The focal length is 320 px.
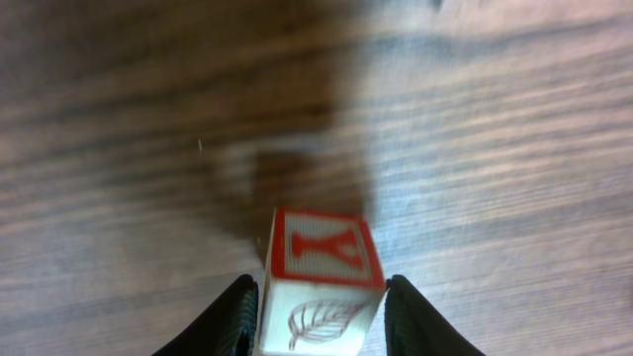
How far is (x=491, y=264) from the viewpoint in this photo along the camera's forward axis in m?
0.122

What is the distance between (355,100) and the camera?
0.278ft

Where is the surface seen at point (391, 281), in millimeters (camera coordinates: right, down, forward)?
(21, 29, 91)

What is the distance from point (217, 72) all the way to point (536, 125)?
0.293 ft

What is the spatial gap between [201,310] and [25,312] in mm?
65

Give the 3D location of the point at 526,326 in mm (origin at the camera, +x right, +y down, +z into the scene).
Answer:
(95, 67, 145)

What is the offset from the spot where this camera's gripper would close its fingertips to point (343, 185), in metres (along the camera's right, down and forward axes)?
(0.009, -0.032, 0.003)

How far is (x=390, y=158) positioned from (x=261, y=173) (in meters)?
0.038

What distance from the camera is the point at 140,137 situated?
0.087 metres

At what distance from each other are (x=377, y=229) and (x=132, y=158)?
7.8 centimetres

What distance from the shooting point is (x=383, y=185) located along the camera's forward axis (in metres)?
0.100

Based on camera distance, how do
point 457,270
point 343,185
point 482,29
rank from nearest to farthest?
point 482,29, point 343,185, point 457,270

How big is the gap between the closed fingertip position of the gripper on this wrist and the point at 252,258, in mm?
28

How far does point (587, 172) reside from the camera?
0.102 metres

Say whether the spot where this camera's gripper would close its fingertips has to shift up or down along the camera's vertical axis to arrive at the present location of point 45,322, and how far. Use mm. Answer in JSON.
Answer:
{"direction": "down", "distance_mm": 22}

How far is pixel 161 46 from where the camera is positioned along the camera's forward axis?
75 millimetres

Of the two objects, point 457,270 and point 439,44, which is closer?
point 439,44

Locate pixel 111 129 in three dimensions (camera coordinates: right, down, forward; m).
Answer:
(-0.055, -0.013, 0.085)

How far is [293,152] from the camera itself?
0.302ft

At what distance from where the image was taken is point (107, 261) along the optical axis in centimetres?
10.9

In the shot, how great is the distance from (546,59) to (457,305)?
0.098 m

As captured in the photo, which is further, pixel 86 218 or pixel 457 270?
pixel 457 270

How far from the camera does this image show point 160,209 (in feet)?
0.326

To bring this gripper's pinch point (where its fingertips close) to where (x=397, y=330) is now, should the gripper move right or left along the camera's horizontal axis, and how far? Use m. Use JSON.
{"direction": "right", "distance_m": 0.021}

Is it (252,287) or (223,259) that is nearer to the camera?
(252,287)

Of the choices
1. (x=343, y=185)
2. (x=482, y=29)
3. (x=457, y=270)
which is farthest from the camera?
(x=457, y=270)
